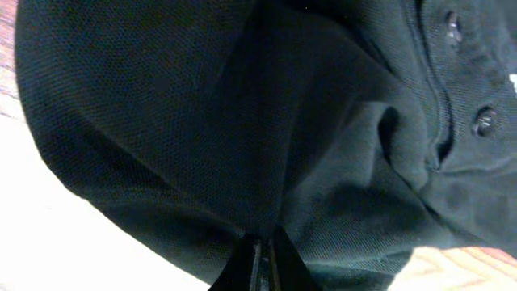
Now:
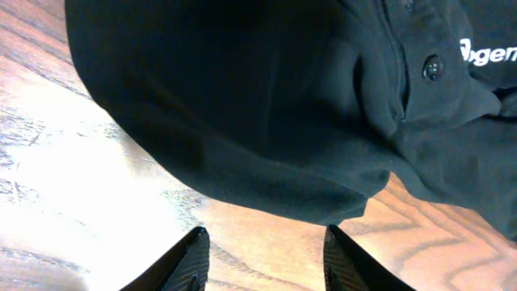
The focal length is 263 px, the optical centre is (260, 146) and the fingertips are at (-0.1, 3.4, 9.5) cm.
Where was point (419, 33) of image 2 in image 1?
[469, 80]
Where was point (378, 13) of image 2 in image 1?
[417, 53]
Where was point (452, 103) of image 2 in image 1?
[502, 159]
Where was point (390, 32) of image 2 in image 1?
[432, 79]
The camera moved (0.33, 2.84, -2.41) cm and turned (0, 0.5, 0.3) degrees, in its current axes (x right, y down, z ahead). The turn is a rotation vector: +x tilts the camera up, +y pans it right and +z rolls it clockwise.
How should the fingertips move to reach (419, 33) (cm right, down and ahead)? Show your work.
In image 1: (469, 80)
Lens distortion: small
With the camera's turn undone = (469, 80) rotated by (0, -0.5, -0.3) degrees = (465, 79)
Disparity in x = 465 - 419 = 46 px
Pixels from centre = 465 - 260 = 205 px
Depth = (focal length × move right - pixels from centre × move ahead) / disparity = (263 × 0.33 - 205 × (-2.41)) / 46 = (86.79 - (-494.05)) / 46 = 580.84 / 46 = 12.6 cm
Right of the camera = (x - centre x) × depth / focal length = (419 - 260) × 12.6 / 263 = 7.6 cm
Down from the camera = (y - centre y) × depth / focal length = (33 - 146) × 12.6 / 263 = -5.4 cm
Offset = (right, down, depth) - fingertips = (7.6, -5.4, 12.6) - (-0.1, 3.4, 9.5) = (7.7, -8.8, 3.1) cm
Between the fingers? no
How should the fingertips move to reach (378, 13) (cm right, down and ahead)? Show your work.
In image 1: (417, 53)
Lens distortion: small
With the camera's turn undone = (417, 53) rotated by (0, -0.5, -0.3) degrees = (413, 53)
Disparity in y = 53 - 13 = 40 px
Pixels from centre = 53 - 146 = -93 px
Depth = (focal length × move down - pixels from centre × move ahead) / disparity = (263 × 2.84 - (-93) × (-2.41)) / 40 = (746.92 - 224.13) / 40 = 522.79 / 40 = 13.1 cm
Right of the camera = (x - centre x) × depth / focal length = (378 - 260) × 13.1 / 263 = 5.9 cm
Down from the camera = (y - centre y) × depth / focal length = (13 - 146) × 13.1 / 263 = -6.6 cm
Offset = (right, down, depth) - fingertips = (5.9, -6.6, 13.1) - (-0.1, 3.4, 9.5) = (6.0, -10.0, 3.6) cm
Between the fingers? no
